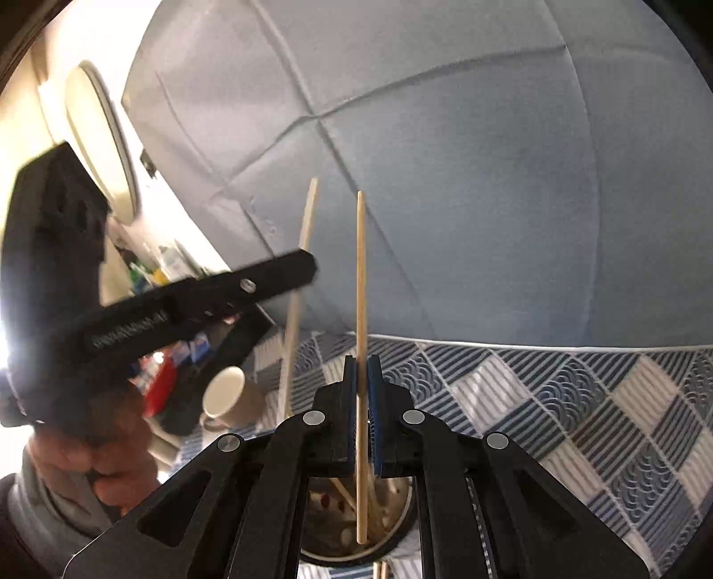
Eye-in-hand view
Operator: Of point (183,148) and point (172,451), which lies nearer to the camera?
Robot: point (183,148)
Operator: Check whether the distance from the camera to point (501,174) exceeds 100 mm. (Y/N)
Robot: Y.
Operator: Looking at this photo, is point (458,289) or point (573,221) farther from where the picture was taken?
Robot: point (458,289)
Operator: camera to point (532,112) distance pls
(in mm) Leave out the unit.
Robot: 120
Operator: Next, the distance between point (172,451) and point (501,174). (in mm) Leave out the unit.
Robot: 681
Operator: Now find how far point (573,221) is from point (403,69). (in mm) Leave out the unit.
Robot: 168
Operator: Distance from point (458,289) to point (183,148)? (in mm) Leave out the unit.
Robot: 416
